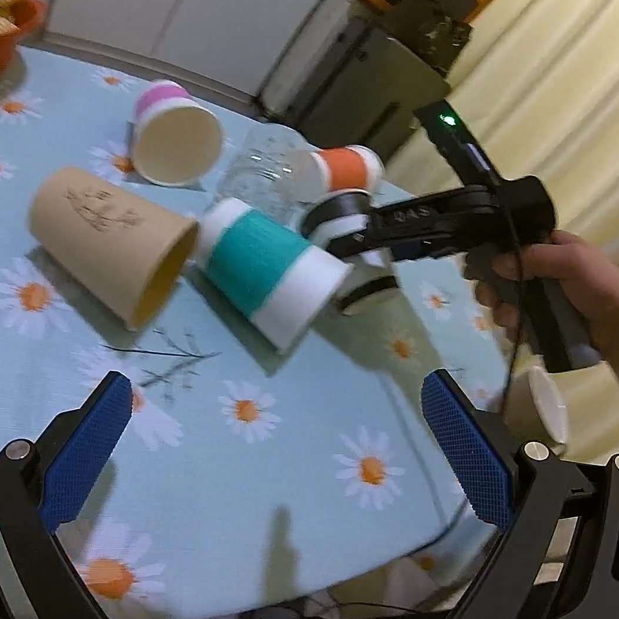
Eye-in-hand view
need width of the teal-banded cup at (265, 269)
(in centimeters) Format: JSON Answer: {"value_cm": 5.9}
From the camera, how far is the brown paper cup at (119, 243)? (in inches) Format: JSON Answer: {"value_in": 6.4}
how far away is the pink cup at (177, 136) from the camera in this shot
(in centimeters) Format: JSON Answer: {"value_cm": 26.0}
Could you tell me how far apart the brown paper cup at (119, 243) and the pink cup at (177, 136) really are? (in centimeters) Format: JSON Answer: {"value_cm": 13.5}
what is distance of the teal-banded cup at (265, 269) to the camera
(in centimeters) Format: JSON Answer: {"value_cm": 21.5}
